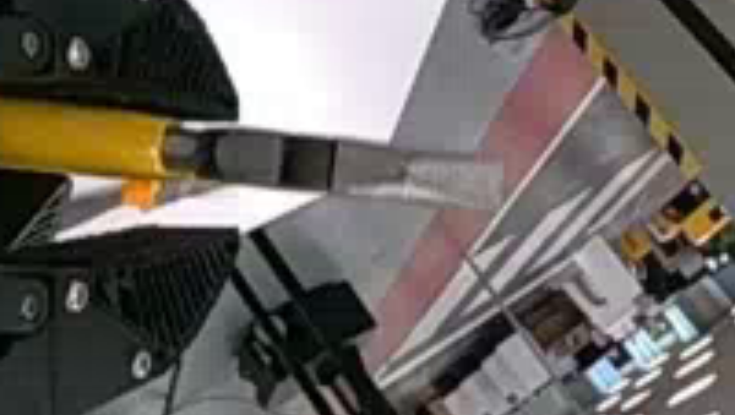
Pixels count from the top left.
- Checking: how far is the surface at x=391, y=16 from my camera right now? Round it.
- About 68cm.
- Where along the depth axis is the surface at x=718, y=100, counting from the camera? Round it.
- About 252cm.
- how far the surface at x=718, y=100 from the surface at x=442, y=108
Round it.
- About 109cm.
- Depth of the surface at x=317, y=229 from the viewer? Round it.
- About 358cm.
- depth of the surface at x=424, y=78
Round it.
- About 286cm.
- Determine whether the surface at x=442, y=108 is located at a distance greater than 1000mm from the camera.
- Yes.
